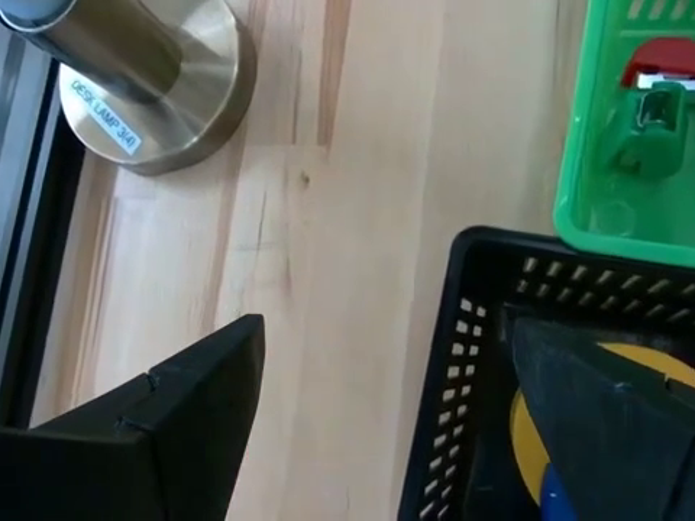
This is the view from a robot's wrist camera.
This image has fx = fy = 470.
Can you tell how far the spot at pixel (510,390) is from the camera? Reply in plain English.
Answer: Depth: 17.4cm.
Let me know the depth of the spot at pixel (503,107). Reply in plain English.
Answer: Looks like 19.5cm.
Say the depth of the spot at pixel (242,392). Reply in plain English.
Answer: Its depth is about 9.0cm.
Which is at less depth: the spot at pixel (312,29) or the spot at pixel (676,129)? Reply in plain English.
Answer: The spot at pixel (676,129).
distance camera the spot at pixel (252,246)
Reply in plain English.
Answer: Maybe 21.8cm.
Camera distance of the spot at pixel (527,387)? Reply in plain English.
Answer: Approximately 9.9cm.
